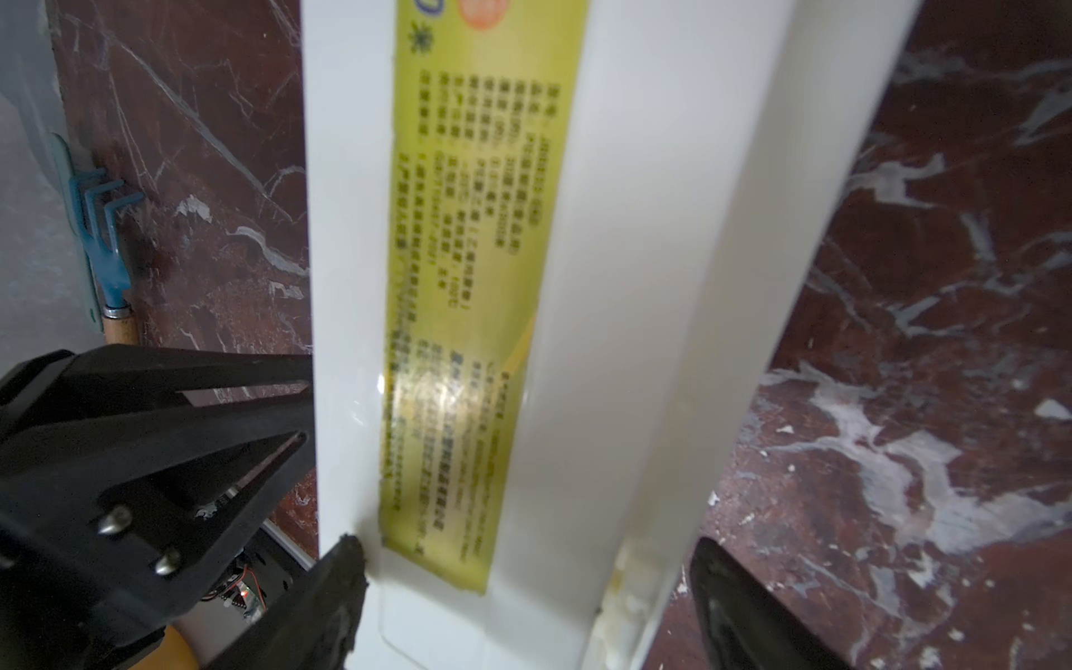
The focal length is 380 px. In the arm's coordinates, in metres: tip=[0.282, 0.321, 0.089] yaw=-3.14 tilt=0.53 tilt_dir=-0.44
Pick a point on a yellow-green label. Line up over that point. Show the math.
Yellow-green label: pixel (475, 262)
Going straight down, the gripper lands at: (526, 551)
Offset right in the picture ≈ -0.001 m
Offset up in the picture ≈ 0.068 m
Picture right, in the arm's axes = (cos(yaw), sin(yaw)) = (cos(-3.14), sin(-3.14)) = (-1.000, -0.002)
Picture up, in the arm's axes = (-sin(yaw), cos(yaw)) = (0.002, -1.000)
Move = offset right × picture right + offset up × picture up = -0.001 × (-1.000, -0.002) + 0.068 × (0.002, -1.000) = (0.001, -0.068) m
Target = tip + move = (0.282, 0.321) + (0.001, -0.068) = (0.283, 0.253) m
Distance to move = √(0.001² + (-0.068)²) = 0.068 m
Lined up to begin with (within 0.02 m)? 0.068 ≥ 0.02, so no
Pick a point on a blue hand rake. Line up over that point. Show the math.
Blue hand rake: pixel (110, 268)
Going straight down, the gripper lands at: (526, 551)
Offset right in the picture ≈ -0.437 m
Offset up in the picture ≈ 0.045 m
Picture right, in the arm's axes = (cos(yaw), sin(yaw)) = (cos(-3.14), sin(-3.14)) = (-1.000, -0.002)
Picture up, in the arm's axes = (-sin(yaw), cos(yaw)) = (0.002, -1.000)
Move = offset right × picture right + offset up × picture up = -0.437 × (-1.000, -0.002) + 0.045 × (0.002, -1.000) = (0.437, -0.044) m
Target = tip + move = (0.282, 0.321) + (0.437, -0.044) = (0.719, 0.277) m
Distance to move = √(0.437² + (-0.044)²) = 0.439 m
Lined up to begin with (within 0.02 m)? 0.439 ≥ 0.02, so no
